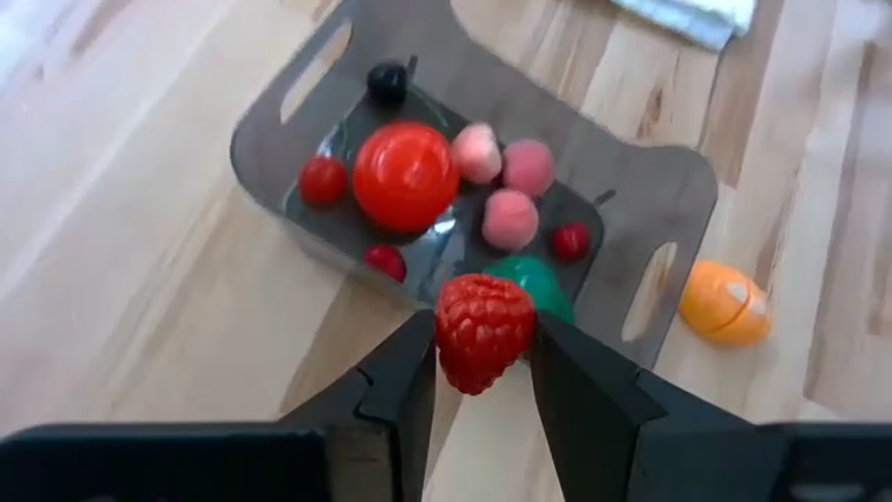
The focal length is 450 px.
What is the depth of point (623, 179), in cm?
26.5
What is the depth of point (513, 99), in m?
0.254
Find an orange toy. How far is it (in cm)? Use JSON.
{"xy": [722, 307], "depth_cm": 27.4}
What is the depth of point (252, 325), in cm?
23.2
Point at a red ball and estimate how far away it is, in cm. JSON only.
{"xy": [324, 173], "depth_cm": 23.6}
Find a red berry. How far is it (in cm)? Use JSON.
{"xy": [484, 306], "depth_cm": 10.0}
